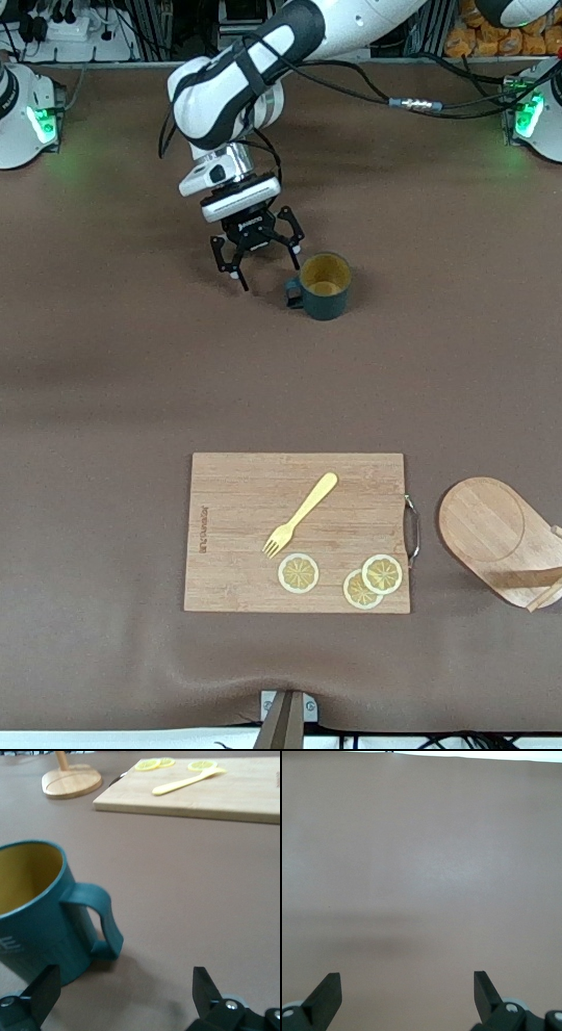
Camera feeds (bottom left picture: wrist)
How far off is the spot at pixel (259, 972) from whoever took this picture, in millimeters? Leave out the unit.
176
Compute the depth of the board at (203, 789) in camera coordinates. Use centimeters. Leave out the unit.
39.1
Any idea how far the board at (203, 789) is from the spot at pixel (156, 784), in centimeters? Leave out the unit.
9.4
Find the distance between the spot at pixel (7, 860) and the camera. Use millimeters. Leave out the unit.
178
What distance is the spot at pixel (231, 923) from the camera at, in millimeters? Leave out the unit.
212
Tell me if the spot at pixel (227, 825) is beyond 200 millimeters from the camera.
Yep.
